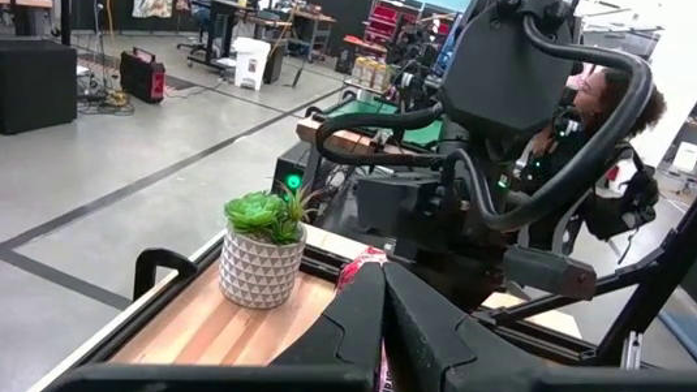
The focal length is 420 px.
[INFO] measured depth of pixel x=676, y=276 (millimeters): 659
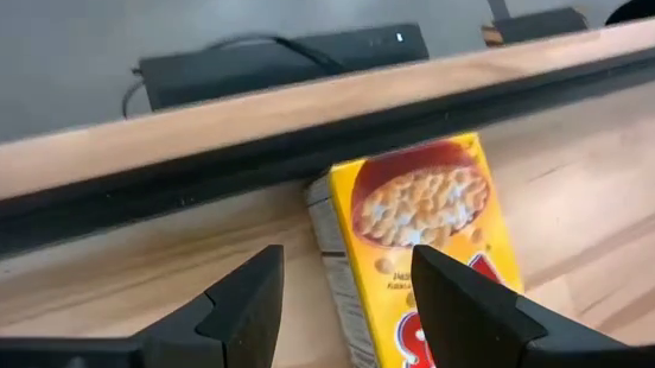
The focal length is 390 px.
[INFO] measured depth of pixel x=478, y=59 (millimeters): 218
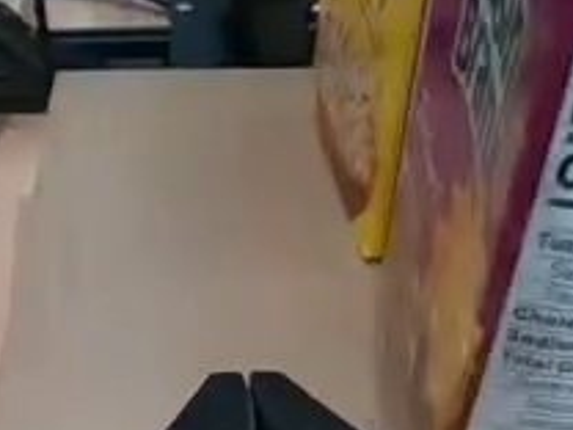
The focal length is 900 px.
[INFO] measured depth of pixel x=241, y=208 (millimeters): 237
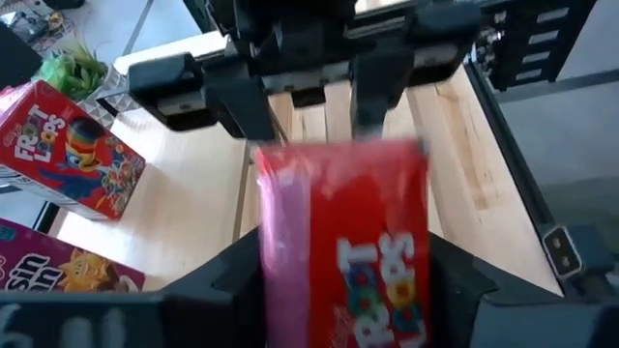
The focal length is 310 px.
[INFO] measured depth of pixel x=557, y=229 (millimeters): 292
